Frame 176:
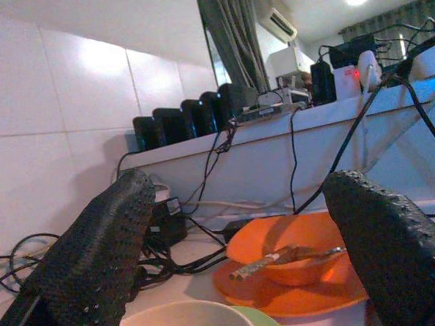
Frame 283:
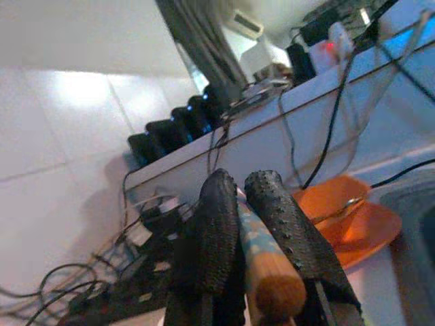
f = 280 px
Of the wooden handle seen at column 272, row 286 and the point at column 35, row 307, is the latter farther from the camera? Yes.
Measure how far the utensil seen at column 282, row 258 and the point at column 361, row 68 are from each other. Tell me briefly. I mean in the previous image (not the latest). Around 34.8 cm, point to point.
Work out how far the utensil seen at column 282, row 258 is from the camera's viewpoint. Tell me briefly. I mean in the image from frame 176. Close to 36.0 cm.
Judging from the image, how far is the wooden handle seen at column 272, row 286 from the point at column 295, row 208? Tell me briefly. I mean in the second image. About 2.3 cm apart.
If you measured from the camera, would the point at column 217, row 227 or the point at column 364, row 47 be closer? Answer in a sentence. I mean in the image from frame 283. The nearer one is the point at column 217, row 227.
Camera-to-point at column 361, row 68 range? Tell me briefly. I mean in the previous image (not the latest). Estimated at 46.6 cm.
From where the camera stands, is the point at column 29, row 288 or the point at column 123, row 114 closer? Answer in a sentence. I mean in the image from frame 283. The point at column 29, row 288 sits closer.
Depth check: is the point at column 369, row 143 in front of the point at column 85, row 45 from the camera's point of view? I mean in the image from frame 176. Yes.
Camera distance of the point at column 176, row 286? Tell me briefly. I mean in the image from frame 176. About 45.2 cm from the camera.
